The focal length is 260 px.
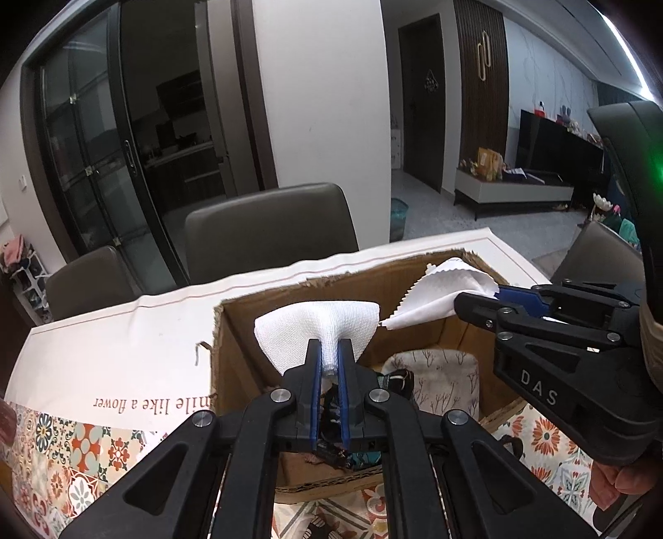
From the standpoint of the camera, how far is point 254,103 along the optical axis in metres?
0.89

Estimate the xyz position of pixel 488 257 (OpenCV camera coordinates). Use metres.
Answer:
(0.328, -0.051, 0.447)

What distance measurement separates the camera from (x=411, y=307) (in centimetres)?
16.8

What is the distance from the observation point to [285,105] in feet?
3.06

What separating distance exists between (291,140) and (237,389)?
1.15 meters

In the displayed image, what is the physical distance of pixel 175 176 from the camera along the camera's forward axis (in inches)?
101.10

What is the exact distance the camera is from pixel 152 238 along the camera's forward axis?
1.28 m

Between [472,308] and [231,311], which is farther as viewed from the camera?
[231,311]

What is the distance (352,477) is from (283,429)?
59 mm

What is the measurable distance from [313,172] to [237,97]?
559mm

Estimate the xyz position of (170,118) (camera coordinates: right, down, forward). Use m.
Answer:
(-2.075, -2.142, 2.338)

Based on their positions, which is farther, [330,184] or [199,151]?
[199,151]

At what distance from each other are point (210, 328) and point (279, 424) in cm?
35.4

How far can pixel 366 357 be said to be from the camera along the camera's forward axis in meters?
0.28

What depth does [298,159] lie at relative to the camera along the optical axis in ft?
3.64

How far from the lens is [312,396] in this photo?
77 mm

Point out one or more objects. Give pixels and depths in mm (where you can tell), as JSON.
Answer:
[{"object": "bench", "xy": [124, 344], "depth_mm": 351}, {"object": "white gauze-like cloth", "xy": [317, 326], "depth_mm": 122}, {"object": "open cardboard box", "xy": [249, 332]}]

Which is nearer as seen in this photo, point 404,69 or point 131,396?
point 131,396
